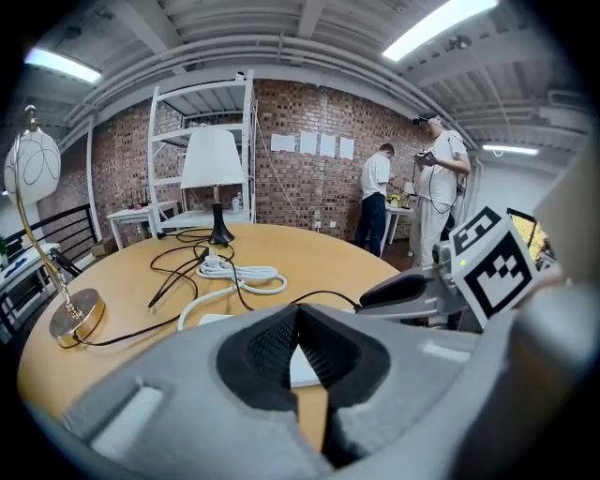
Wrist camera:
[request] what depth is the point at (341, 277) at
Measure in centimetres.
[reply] 32.5 centimetres
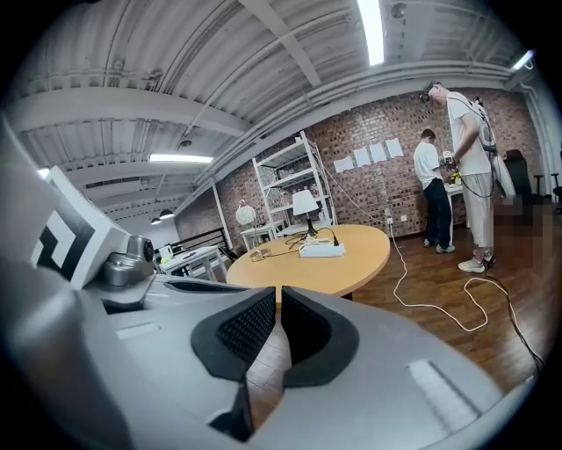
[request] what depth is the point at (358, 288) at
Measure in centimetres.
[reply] 119.8 centimetres
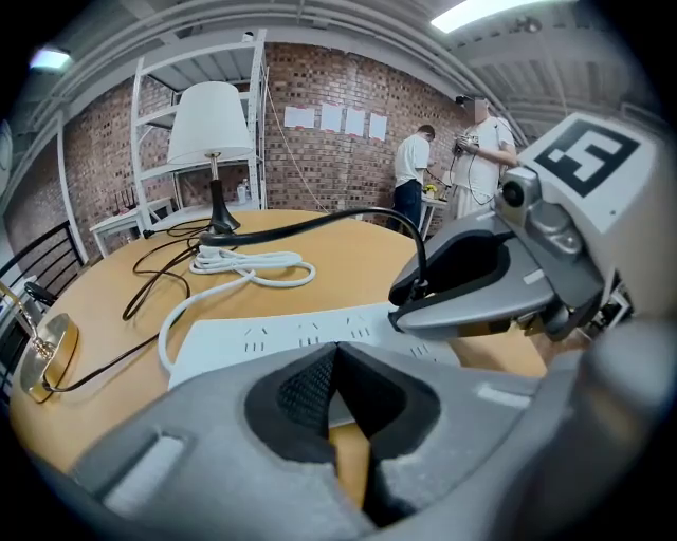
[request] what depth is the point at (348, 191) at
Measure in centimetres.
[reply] 182.5 centimetres
